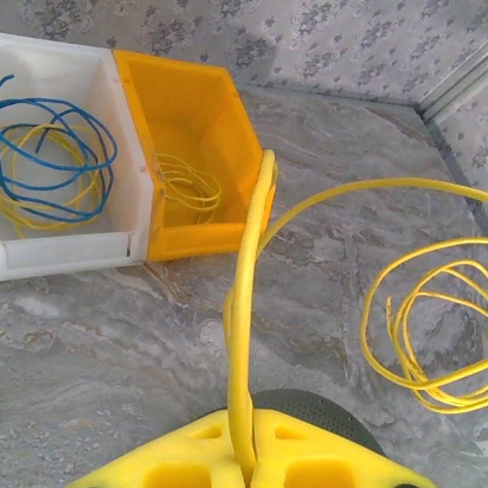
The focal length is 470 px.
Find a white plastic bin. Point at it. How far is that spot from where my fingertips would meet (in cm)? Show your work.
Where the fingertips would meet: at (243, 437), depth ≈ 9.3 cm
White plastic bin: at (79, 75), depth ≈ 39.5 cm
Ahead = object depth - fingertip depth = 39.5 - 9.3 = 30.2 cm
Right of the fingertips ≈ -13.5 cm
Down from the fingertips ≈ -19.5 cm
Total distance = √(ahead² + right² + down²) = √(30.2² + (-13.5)² + (-19.5)²) = 38.4 cm
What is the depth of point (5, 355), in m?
0.329
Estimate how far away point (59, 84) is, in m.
0.396
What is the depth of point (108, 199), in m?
0.397
